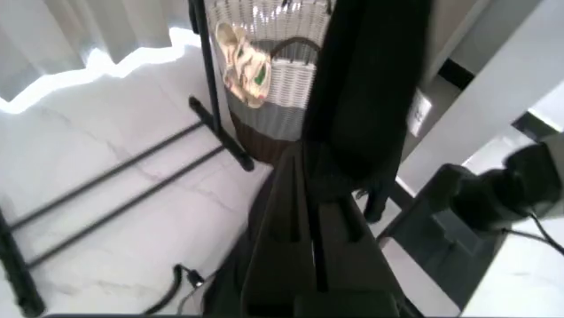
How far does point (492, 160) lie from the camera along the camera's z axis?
1.27 meters

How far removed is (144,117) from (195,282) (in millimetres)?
729

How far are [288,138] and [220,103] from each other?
0.32 metres

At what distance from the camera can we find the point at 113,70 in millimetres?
1043

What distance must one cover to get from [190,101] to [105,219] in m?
0.54

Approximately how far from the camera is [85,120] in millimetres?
1065

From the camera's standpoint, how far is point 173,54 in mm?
1138

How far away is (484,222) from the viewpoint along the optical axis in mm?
455

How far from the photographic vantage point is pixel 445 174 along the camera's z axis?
1.706ft

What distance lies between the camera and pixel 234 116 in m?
0.99

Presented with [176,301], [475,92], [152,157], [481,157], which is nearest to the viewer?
[475,92]

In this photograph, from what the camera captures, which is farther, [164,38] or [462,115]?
[164,38]

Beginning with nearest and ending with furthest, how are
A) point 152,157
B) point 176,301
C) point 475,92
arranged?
point 475,92
point 176,301
point 152,157

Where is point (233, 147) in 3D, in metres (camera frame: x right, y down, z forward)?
(-0.182, -0.045, 1.087)

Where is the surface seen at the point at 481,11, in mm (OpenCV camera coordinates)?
(803, -591, 1161)

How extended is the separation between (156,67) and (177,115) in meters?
0.22

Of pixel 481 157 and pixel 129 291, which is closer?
pixel 129 291

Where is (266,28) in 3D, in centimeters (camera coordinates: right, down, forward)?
(-5.1, -42.5, 94.2)

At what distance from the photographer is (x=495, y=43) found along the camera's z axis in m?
1.20

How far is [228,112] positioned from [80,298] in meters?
0.73

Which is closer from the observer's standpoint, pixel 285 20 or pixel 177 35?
pixel 285 20

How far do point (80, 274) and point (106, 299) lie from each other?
0.11m

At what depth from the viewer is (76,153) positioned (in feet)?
3.29
